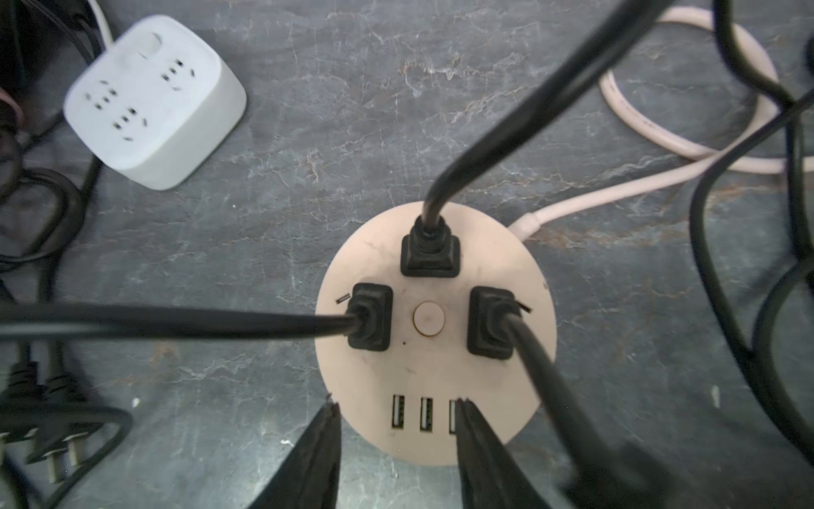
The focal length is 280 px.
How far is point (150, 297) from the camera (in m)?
0.182
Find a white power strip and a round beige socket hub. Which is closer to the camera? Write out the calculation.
White power strip: pixel (154, 101), depth ≈ 18.2 cm
Round beige socket hub: pixel (423, 370), depth ≈ 12.3 cm
Comparison: 12.3 < 18.2
Answer: round beige socket hub
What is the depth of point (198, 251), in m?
0.186
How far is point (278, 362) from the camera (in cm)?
16.2
